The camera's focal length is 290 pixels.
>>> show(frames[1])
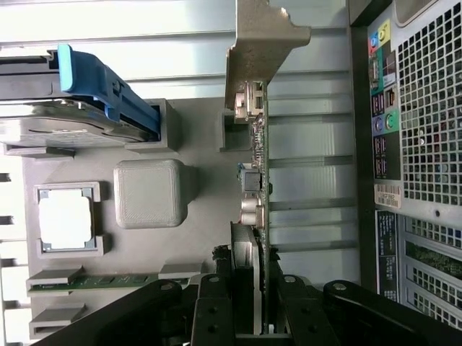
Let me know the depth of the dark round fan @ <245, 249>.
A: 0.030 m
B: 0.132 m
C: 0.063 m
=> B
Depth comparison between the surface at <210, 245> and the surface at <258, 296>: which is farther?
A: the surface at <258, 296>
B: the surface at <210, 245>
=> B
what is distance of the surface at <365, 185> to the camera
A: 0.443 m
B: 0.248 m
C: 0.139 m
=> B
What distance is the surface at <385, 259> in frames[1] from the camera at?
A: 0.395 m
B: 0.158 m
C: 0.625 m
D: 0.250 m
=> D
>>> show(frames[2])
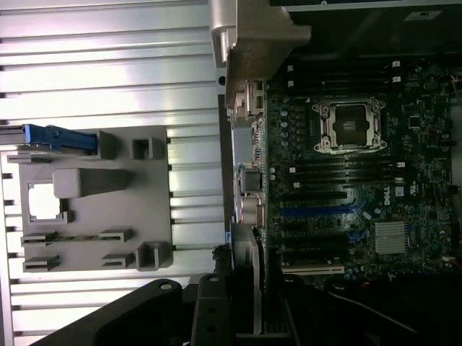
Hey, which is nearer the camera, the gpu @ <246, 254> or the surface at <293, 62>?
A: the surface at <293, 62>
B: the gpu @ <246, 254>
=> B
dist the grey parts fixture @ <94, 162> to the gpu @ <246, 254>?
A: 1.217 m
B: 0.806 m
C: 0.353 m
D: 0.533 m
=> C
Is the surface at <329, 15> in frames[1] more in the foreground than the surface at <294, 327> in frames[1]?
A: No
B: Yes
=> A
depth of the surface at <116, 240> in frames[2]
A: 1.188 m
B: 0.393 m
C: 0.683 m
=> B
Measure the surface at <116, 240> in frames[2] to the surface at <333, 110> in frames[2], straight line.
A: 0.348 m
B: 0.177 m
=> A
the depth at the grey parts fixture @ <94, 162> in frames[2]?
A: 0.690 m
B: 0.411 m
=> B
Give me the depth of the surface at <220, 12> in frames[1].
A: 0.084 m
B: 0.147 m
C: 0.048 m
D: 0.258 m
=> D
